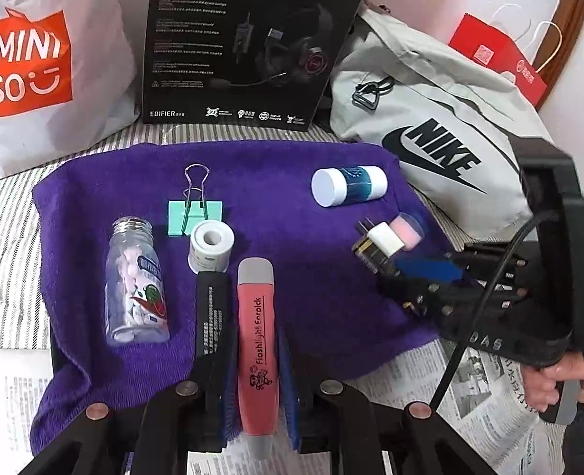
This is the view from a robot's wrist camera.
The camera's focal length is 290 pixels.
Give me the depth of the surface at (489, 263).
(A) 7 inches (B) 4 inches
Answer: A
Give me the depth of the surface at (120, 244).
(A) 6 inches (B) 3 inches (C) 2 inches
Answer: A
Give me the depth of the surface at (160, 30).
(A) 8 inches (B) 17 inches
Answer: A
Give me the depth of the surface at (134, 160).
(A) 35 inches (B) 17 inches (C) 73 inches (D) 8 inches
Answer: D
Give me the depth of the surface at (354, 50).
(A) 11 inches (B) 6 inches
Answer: A
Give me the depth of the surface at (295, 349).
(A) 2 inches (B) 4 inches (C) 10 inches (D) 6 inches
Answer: B
